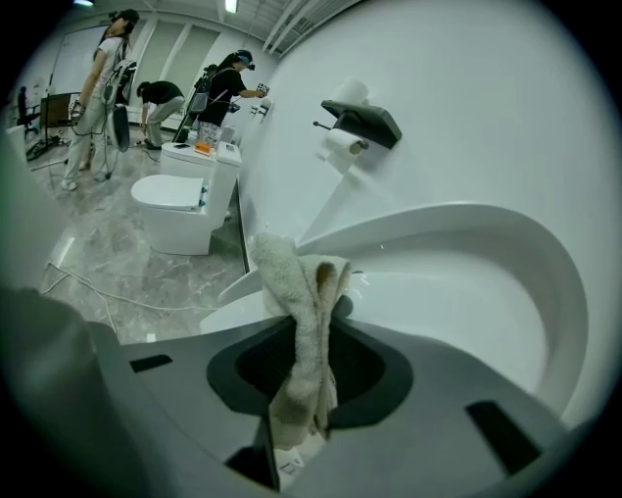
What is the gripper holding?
A beige cloth.
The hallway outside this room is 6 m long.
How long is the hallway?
The hallway is 6 m long.
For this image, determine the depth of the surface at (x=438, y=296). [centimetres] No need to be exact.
9 cm
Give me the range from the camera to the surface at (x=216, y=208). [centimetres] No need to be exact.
71 cm
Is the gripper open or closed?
Closed on something.
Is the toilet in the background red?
No, it's white.
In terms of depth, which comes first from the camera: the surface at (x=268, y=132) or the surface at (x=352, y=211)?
the surface at (x=352, y=211)
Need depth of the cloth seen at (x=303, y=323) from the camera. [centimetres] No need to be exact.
9 cm
